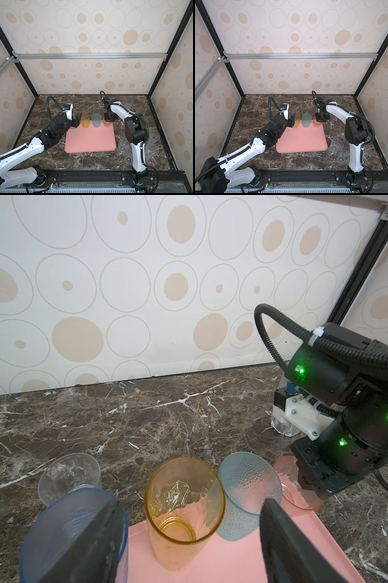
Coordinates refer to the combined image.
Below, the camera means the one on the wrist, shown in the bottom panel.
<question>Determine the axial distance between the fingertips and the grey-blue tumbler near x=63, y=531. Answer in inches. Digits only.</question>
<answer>3</answer>
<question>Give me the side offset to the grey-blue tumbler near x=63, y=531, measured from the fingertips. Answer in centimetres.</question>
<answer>left 12</answer>
